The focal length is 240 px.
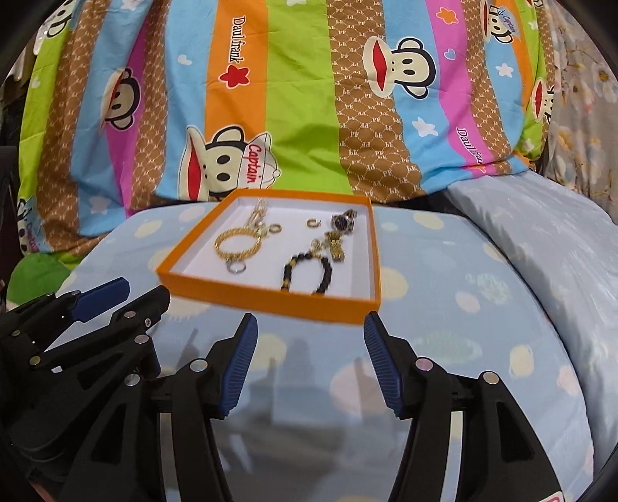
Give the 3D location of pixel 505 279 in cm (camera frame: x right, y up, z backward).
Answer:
(24.6, -2.5, -22.6)

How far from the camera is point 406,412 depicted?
0.206 feet

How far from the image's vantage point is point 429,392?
0.198 ft

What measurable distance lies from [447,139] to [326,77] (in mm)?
309

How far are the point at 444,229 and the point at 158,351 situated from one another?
38.7 cm

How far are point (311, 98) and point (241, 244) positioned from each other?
0.351m

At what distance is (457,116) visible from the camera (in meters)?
0.443

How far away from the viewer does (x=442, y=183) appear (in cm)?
38.9

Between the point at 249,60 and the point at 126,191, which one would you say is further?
the point at 126,191

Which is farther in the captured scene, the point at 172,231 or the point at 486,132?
the point at 486,132

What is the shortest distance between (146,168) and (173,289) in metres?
0.418

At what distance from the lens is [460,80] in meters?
0.411

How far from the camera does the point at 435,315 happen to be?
0.642 feet

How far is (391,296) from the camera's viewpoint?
0.217 metres

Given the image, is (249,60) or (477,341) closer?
(477,341)

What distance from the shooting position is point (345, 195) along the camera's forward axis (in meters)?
0.337

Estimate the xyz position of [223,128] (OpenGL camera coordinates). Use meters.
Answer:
(-0.178, 0.268, -0.413)

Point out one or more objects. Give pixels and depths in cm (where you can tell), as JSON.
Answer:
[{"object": "striped cartoon-monkey quilt", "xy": [309, 97], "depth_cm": 41.5}, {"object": "gold watch", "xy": [335, 245], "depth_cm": 26.8}, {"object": "black bead bracelet", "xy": [306, 271]}, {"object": "dark-faced watch", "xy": [343, 221], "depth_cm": 30.2}, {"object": "gold chain bracelet", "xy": [236, 245]}, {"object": "silver ring", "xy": [236, 267]}]
